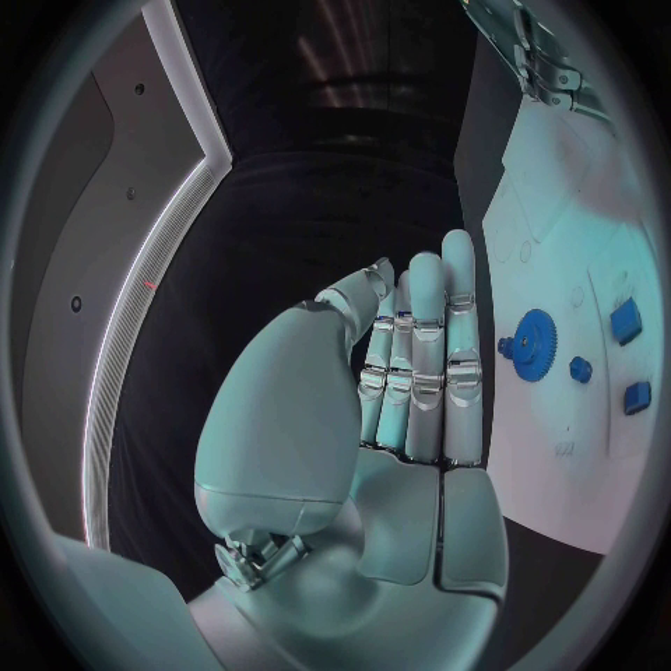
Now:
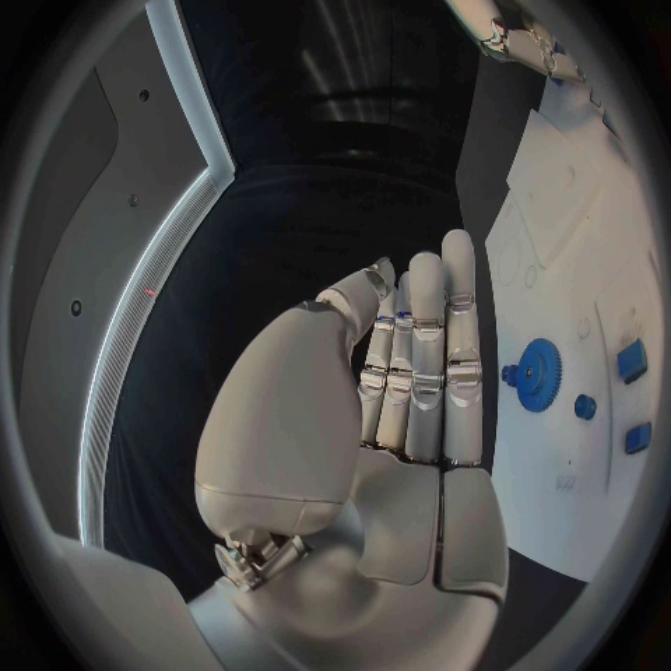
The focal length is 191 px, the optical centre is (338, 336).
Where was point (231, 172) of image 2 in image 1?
[228, 161]
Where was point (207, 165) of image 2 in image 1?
[204, 155]
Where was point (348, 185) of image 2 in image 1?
[346, 171]
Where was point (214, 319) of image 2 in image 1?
[214, 307]
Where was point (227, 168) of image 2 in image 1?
[224, 157]
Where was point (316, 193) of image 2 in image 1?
[314, 180]
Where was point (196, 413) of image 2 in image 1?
[198, 401]
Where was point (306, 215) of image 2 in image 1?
[305, 202]
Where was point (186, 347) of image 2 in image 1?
[187, 336]
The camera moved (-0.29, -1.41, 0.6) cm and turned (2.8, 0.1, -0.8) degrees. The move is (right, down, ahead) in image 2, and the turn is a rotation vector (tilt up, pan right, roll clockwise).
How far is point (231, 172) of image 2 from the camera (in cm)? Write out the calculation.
In image 1: (228, 161)
Lens distortion: too large to triangulate
Depth by eye ≈ 126.5 cm
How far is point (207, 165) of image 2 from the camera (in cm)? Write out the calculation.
In image 1: (204, 155)
Lens distortion: too large to triangulate
Depth by eye ≈ 109.5 cm
